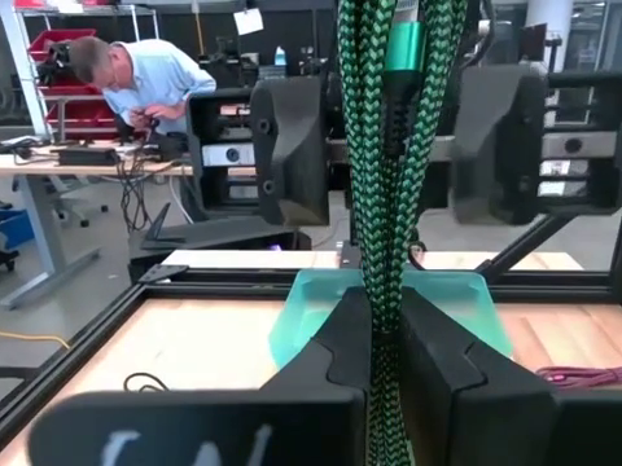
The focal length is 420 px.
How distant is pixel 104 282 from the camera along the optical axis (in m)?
2.715

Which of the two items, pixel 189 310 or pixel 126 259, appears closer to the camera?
pixel 189 310

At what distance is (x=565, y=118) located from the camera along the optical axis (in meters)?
0.158

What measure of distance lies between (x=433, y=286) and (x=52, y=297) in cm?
262.1

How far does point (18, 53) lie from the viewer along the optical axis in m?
4.313

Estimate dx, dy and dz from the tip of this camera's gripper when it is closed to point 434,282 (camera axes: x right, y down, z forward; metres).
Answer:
(0.155, 0.050, 0.469)

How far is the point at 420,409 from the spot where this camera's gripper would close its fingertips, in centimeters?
3.5

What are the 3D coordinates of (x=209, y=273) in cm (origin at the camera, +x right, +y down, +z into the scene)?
(-16.7, 6.8, 71.4)

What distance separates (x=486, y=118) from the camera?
13.2cm

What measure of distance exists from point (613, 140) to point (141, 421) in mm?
180

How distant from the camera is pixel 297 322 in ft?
1.838

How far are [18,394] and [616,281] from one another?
2.520ft

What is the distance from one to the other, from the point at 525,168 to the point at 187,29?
5.102 meters

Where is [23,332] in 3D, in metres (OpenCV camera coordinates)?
(-1.458, 0.508, 2.247)

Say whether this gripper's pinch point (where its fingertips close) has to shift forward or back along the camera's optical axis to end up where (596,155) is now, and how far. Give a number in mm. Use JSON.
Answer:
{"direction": "forward", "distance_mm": 46}

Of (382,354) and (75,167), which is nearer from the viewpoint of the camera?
(382,354)

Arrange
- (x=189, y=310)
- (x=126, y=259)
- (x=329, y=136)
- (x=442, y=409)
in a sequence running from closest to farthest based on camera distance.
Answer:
(x=442, y=409) < (x=329, y=136) < (x=189, y=310) < (x=126, y=259)

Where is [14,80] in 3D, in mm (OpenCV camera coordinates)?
(-2972, -1534, 4473)

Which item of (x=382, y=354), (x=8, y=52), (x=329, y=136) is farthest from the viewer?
(x=8, y=52)

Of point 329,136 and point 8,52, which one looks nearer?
point 329,136

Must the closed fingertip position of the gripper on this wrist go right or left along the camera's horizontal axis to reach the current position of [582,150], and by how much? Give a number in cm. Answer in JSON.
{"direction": "right", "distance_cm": 8.7}

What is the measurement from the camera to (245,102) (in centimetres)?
18.7

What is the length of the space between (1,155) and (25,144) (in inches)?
6.44

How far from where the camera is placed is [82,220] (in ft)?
12.084

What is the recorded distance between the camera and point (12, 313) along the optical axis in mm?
2417

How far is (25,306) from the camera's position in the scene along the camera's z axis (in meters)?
2.486

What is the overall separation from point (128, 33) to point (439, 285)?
5002 millimetres
